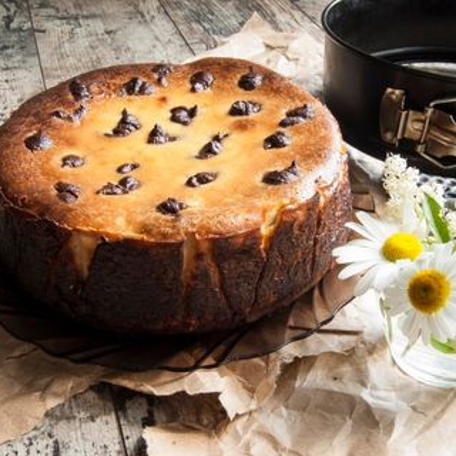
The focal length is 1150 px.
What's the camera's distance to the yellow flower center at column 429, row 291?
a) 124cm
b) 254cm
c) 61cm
c
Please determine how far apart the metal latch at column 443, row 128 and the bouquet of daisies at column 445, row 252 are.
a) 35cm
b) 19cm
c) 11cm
b
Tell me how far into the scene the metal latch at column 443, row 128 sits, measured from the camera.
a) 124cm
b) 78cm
b
